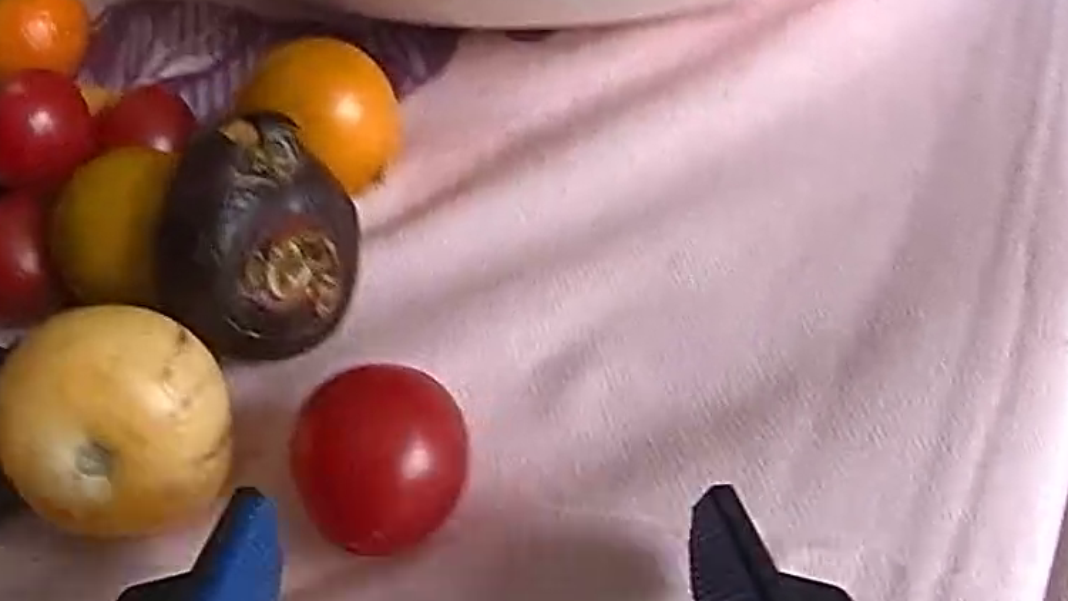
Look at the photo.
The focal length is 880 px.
What's the grasp width for the red tomato at column 376, row 433 in m? No need to be exact. Number only.
0.03
Depth-wise, the cherry tomato at column 145, row 118 or the red tomato at column 376, row 433: which comes first?
red tomato
